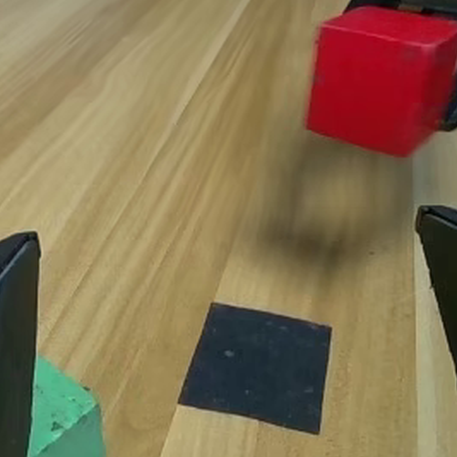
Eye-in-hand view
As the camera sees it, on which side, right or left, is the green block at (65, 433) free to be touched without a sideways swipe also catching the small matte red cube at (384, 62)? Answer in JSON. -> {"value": "left"}
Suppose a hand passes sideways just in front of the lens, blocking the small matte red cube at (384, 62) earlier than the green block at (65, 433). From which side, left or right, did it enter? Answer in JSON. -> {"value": "right"}
